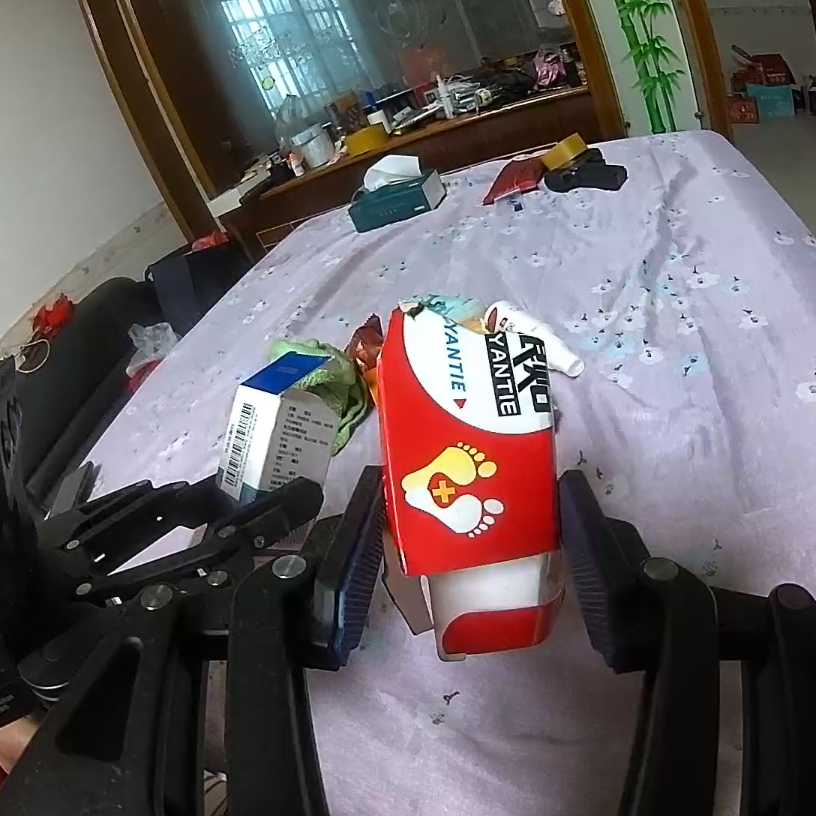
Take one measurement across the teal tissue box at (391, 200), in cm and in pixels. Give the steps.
Real span ≈ 16.4 cm
Opposite edges: (349, 215), (442, 184)
Span in the image = √((442 − 349)² + (215 − 184)²) = 98 px
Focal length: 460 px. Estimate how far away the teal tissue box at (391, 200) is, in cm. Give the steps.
Distance from the camera = focal length × real span / span in the image = 460 × 16.4 / 98 = 77.0 cm
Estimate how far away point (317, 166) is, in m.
1.141
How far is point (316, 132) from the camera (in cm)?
112.3
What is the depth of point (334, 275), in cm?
59.5
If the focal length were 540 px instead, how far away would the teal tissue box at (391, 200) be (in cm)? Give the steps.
Distance from the camera = focal length × real span / span in the image = 540 × 16.4 / 98 = 90.4 cm
